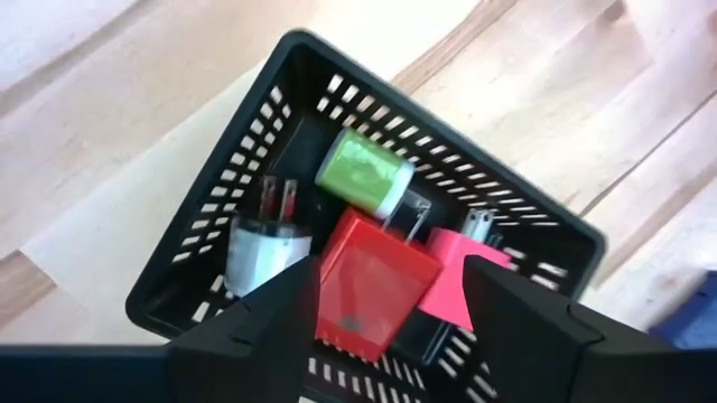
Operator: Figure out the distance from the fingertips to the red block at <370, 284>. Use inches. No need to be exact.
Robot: 2 inches.
